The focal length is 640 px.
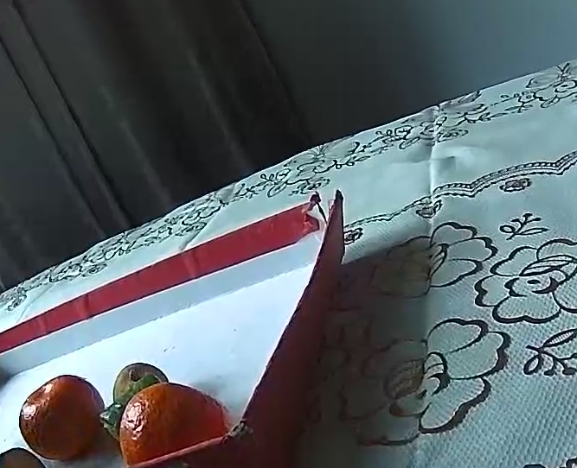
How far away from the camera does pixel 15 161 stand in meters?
0.925

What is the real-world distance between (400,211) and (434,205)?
2.3cm

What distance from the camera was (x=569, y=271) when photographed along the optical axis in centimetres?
24.3

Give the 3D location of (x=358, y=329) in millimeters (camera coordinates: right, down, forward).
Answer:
(31, 42, 280)

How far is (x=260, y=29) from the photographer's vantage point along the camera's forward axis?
1.322m

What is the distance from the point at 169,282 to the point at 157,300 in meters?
0.015

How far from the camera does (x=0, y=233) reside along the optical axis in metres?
0.871

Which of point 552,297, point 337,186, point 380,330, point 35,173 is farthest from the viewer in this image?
point 35,173

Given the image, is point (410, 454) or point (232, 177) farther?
point (232, 177)

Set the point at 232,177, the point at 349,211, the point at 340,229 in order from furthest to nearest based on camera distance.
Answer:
1. the point at 232,177
2. the point at 349,211
3. the point at 340,229

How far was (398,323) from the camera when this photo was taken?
27.2cm

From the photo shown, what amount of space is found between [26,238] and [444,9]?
779 millimetres

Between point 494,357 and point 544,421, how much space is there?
1.67 inches

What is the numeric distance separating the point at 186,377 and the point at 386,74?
3.262 ft

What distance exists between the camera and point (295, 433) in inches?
8.94

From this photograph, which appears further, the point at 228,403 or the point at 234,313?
the point at 234,313

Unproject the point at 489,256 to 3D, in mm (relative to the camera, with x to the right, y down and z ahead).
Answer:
(92, 10, 289)

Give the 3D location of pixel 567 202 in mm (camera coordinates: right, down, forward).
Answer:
(140, -19, 306)

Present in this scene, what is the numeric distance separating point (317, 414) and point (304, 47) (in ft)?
3.720

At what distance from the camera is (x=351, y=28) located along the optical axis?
1195mm

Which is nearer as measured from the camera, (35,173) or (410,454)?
(410,454)

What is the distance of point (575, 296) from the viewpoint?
227 mm

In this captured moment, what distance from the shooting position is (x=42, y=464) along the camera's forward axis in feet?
0.970
